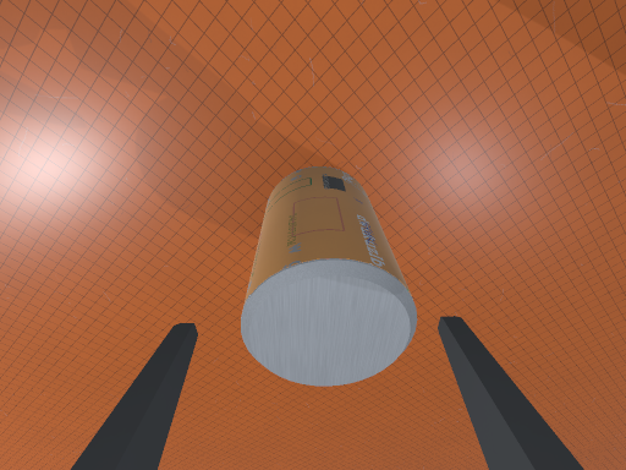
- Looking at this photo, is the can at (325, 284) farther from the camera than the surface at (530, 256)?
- no
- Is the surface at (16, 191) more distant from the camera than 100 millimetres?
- yes
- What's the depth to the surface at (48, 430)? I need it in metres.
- 0.358 metres
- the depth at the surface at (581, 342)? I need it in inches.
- 11.9 inches
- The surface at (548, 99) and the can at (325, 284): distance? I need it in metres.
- 0.184 metres
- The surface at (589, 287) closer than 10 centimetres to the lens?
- no
